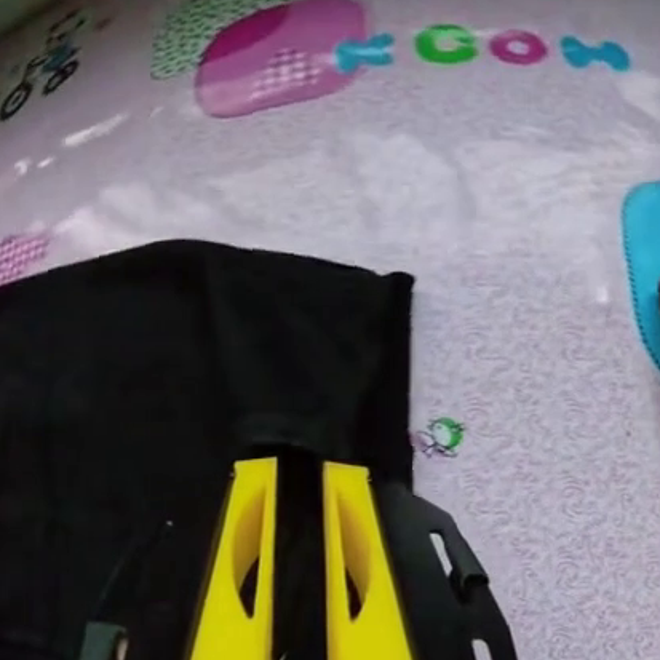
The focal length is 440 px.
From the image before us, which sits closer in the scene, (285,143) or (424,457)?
(424,457)

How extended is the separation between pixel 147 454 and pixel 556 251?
22.6 centimetres

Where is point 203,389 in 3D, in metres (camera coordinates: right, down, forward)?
(-0.063, 0.028, 0.218)

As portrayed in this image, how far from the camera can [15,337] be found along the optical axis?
0.864ft

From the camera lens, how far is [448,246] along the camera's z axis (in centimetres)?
20.7

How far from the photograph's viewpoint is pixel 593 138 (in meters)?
0.21

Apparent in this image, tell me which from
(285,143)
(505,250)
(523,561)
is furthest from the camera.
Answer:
(285,143)

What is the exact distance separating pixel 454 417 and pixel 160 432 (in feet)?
0.48

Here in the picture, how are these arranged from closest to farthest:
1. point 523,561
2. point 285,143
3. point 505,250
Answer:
1. point 523,561
2. point 505,250
3. point 285,143

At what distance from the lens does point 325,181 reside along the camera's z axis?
23.3cm

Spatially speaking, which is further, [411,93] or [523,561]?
[411,93]

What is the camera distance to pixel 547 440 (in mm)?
174

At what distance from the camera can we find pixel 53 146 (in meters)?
0.32

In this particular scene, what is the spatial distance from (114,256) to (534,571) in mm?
280

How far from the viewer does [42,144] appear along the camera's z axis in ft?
1.05

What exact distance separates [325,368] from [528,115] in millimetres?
171

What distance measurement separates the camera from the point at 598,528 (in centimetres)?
15.8

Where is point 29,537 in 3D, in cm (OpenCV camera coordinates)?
(-19.5, 12.1, 22.3)

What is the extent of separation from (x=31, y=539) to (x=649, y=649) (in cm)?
35.5

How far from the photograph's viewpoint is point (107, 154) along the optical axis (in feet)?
0.95

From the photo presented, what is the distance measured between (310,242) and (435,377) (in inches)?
3.57

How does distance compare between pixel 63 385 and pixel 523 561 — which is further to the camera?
pixel 63 385

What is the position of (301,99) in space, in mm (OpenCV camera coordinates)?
(-15, -137, 254)
